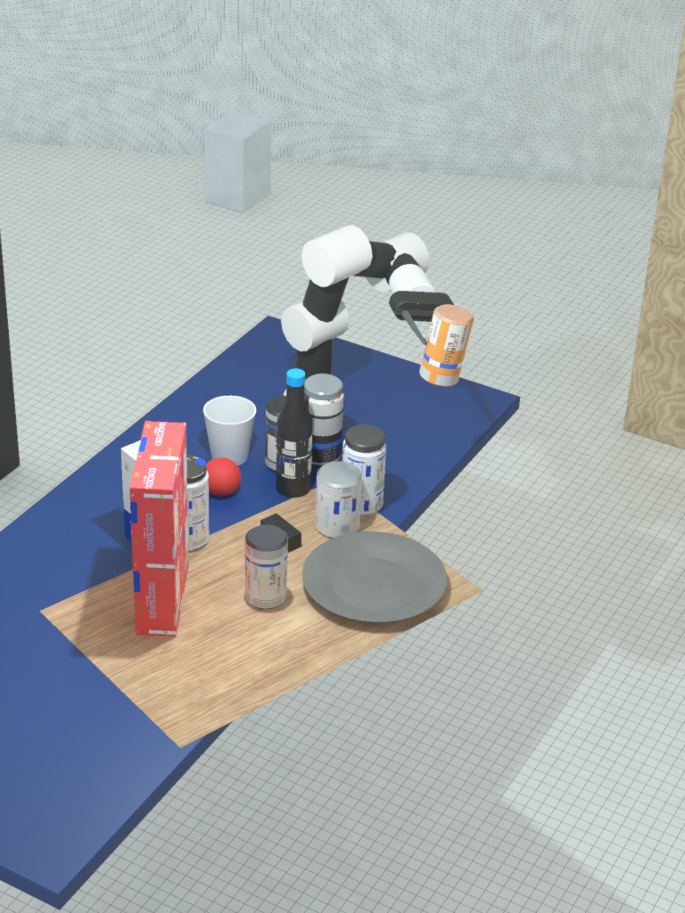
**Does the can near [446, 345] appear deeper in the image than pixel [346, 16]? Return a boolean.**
false

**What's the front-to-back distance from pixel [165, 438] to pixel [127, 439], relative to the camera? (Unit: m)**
0.49 metres

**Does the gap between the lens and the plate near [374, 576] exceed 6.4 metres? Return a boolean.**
false

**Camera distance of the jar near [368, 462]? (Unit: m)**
2.92 metres

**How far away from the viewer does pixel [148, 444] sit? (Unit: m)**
2.65 metres

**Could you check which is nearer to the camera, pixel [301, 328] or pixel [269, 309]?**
pixel [301, 328]

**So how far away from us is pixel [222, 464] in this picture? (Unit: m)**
2.99 metres

